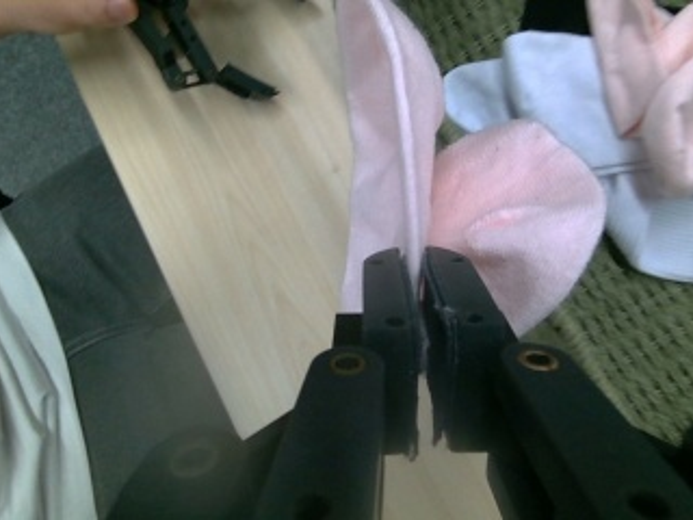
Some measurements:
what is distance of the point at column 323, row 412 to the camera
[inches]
roughly 2.4 inches
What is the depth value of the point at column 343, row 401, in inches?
roughly 2.5 inches
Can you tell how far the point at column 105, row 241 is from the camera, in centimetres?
roughly 44.7 centimetres
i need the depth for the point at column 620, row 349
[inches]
roughly 11.4 inches
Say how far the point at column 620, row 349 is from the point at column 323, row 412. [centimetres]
roughly 29.2 centimetres
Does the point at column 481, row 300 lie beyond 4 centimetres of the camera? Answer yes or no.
yes
